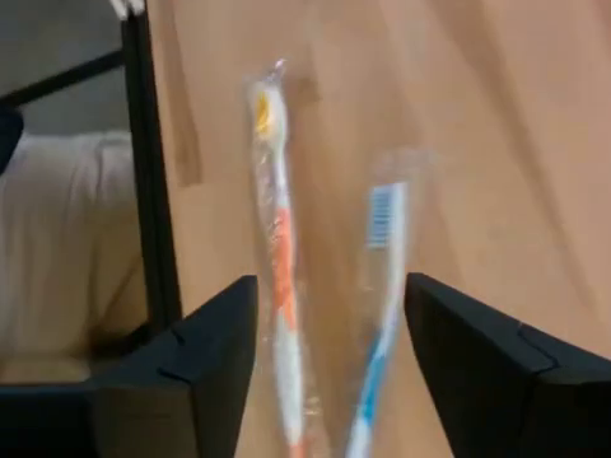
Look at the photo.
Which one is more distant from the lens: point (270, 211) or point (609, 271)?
Point (270, 211).
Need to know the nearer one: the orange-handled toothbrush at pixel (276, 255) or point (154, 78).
The orange-handled toothbrush at pixel (276, 255).
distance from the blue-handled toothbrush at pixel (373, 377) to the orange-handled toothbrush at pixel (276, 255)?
Roughly 0.070m.
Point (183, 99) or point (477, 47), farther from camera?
Point (183, 99).
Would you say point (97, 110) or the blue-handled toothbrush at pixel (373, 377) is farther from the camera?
Point (97, 110).
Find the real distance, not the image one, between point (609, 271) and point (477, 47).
Roughly 0.114m.
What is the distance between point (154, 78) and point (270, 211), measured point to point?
Roughly 0.114m.
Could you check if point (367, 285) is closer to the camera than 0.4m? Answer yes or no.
Yes.
